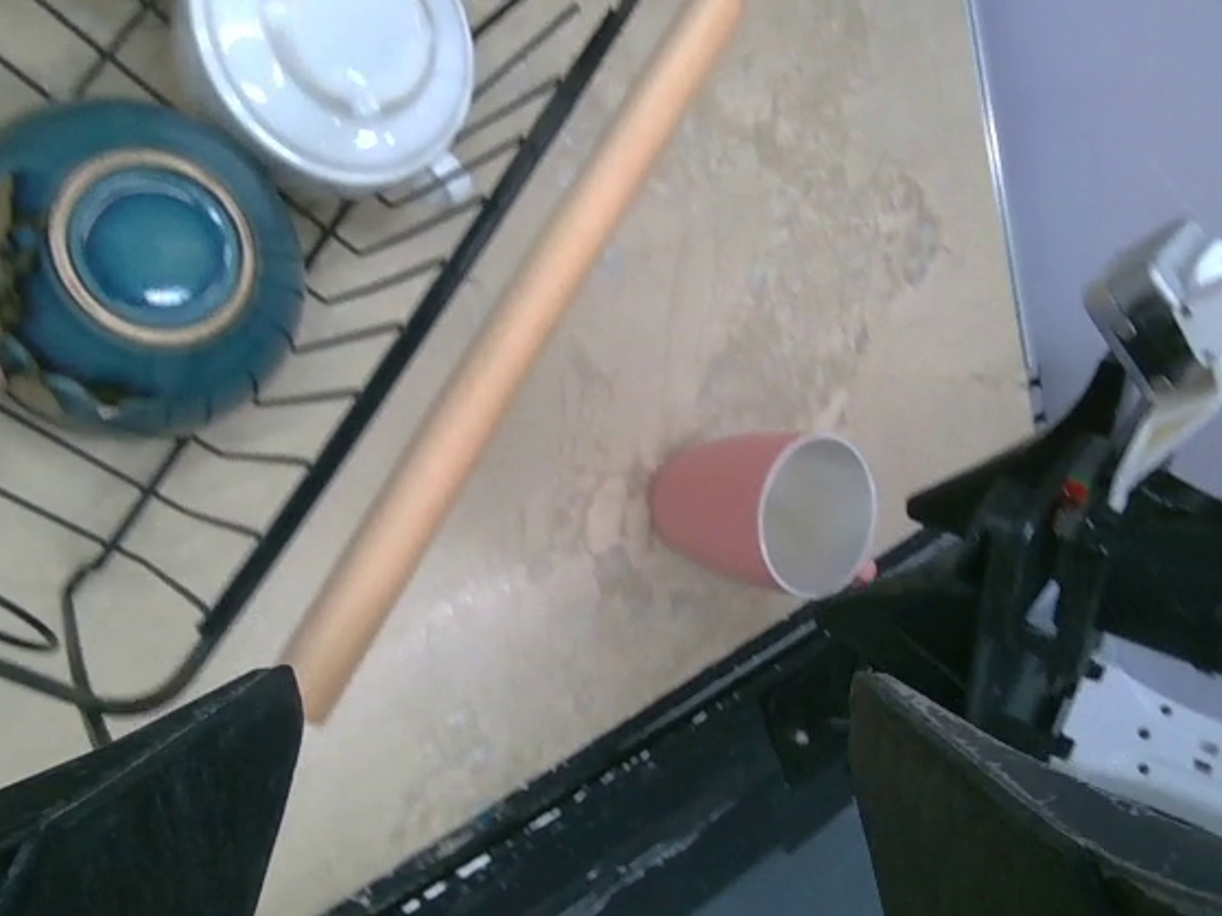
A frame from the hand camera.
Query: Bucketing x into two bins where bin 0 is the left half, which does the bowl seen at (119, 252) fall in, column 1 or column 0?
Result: Column 0.
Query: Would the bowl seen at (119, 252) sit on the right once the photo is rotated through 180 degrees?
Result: Yes.
